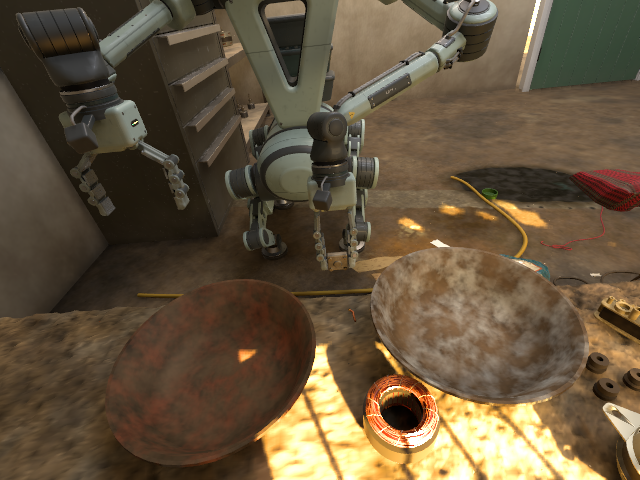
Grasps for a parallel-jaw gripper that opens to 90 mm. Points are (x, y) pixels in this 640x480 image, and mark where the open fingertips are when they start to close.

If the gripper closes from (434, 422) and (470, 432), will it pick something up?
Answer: No

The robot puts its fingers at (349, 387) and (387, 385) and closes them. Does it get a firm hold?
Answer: No

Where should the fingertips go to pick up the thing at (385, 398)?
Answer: [[411, 420], [446, 430]]

